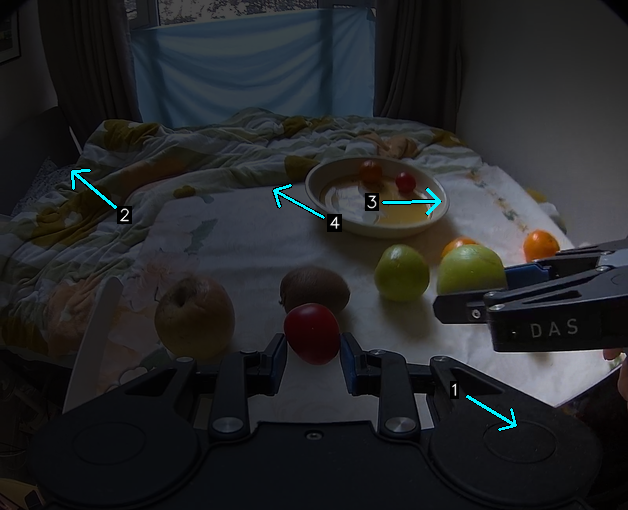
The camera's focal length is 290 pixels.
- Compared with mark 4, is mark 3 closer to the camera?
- yes
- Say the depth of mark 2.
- 30.0 inches
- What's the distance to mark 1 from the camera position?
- 2.0 inches
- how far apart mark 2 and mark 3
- 46.5 inches
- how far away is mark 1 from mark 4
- 16.8 inches
